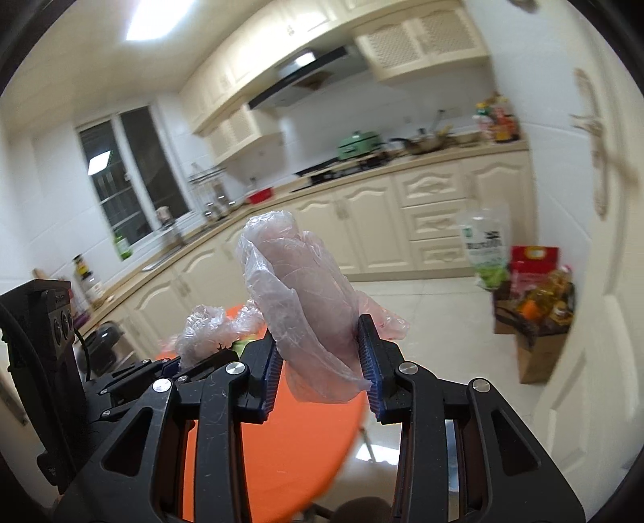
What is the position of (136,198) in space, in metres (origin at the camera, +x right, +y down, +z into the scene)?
(-1.633, -0.555, 1.732)

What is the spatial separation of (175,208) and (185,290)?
100.5cm

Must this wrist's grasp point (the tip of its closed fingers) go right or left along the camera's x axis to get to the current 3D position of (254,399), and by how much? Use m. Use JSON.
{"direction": "left", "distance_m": 0.021}

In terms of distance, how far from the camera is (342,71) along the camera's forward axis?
1367 millimetres

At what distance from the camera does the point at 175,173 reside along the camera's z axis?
6.455ft

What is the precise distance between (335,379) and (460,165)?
1.319m

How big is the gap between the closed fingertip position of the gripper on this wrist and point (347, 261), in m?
1.645

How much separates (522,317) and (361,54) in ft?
5.357

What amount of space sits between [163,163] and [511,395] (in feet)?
9.653

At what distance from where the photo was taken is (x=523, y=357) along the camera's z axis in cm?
68.3

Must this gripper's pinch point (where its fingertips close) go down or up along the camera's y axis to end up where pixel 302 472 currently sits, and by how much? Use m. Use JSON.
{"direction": "down", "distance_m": 0.192}

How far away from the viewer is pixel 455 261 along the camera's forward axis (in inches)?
53.01

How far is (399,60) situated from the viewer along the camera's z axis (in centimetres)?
106.5

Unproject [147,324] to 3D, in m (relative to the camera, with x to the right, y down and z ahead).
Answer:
(-1.041, 0.386, 1.209)

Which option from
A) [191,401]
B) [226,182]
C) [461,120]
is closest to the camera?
[191,401]

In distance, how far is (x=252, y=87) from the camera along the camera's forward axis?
1601mm

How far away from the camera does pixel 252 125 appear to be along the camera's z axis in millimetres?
1816

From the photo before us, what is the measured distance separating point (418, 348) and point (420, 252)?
61.0cm

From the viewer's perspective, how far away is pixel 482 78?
104.9 cm

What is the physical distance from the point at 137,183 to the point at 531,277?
2.815 m

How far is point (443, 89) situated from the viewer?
1253 mm

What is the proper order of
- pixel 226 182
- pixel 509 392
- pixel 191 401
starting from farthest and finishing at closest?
pixel 226 182 → pixel 509 392 → pixel 191 401

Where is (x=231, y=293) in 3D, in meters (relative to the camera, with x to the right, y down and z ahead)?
(-0.649, 0.242, 1.753)

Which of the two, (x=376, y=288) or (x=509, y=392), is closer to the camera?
(x=509, y=392)

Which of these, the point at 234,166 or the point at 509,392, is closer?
the point at 509,392

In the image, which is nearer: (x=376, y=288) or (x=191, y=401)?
(x=191, y=401)

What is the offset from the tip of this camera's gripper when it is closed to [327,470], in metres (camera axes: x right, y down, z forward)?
(0.008, 0.182, 0.061)
